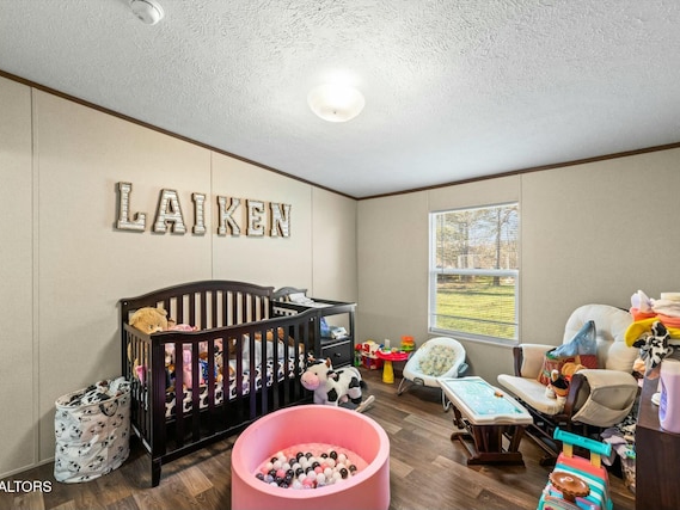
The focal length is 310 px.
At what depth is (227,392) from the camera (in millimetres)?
2137

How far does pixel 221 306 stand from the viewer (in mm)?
2816

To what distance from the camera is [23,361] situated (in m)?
1.86

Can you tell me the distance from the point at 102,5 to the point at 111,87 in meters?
0.75

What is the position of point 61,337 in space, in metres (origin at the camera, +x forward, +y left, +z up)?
(2.00, 1.91, -0.56)

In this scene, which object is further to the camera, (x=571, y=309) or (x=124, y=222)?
(x=571, y=309)

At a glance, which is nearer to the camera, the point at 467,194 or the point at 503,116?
the point at 503,116

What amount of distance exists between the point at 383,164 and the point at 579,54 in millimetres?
1728

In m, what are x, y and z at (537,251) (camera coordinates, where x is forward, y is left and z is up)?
(3.02, -1.87, 0.03)

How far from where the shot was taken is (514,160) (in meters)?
2.90

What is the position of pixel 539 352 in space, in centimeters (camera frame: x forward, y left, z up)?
(265, -166, -82)

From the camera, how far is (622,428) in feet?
6.79

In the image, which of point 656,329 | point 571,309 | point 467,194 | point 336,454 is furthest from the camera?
point 467,194

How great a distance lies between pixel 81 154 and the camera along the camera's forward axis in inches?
82.6

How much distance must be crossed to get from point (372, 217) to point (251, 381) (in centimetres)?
272

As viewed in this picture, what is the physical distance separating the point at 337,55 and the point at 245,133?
3.97 ft

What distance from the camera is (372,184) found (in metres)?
3.77

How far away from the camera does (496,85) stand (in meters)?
1.81

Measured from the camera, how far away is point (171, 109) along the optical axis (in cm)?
216

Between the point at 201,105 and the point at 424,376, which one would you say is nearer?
the point at 201,105

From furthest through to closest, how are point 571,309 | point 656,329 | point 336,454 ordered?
point 571,309, point 336,454, point 656,329

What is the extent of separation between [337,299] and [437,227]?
1.56 metres

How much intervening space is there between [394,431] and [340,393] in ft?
1.67
